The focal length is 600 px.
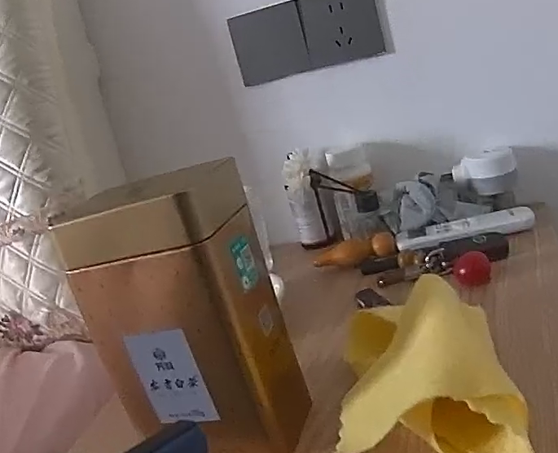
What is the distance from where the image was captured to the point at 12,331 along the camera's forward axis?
792mm

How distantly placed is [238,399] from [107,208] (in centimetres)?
14.0

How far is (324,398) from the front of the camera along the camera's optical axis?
1.419 ft

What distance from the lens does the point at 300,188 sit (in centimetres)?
68.9

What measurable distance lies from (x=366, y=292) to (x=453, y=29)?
1.051ft

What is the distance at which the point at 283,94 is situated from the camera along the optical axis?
73.4cm

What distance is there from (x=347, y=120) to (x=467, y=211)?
18.2 centimetres

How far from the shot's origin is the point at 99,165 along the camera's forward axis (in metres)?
0.769

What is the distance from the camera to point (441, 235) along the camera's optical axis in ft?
2.030

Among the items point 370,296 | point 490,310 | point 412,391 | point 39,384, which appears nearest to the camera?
point 412,391

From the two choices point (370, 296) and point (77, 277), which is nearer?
point (77, 277)

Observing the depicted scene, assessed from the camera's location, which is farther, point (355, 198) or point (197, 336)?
point (355, 198)

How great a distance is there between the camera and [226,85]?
2.457 ft

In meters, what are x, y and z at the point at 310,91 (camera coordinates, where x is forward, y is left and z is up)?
(0.724, -0.035, 0.161)

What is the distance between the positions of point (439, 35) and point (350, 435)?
0.483 meters

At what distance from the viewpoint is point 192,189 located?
33.8cm

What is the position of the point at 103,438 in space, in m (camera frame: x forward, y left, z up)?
(0.467, 0.149, -0.167)

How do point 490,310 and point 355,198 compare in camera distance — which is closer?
point 490,310

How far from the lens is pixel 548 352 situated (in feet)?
1.298

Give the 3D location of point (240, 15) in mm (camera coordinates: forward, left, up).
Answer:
(712, 53, 252)

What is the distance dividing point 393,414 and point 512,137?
1.491ft

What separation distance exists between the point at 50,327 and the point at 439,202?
0.517 m

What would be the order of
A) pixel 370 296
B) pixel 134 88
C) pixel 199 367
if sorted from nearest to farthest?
pixel 199 367
pixel 370 296
pixel 134 88
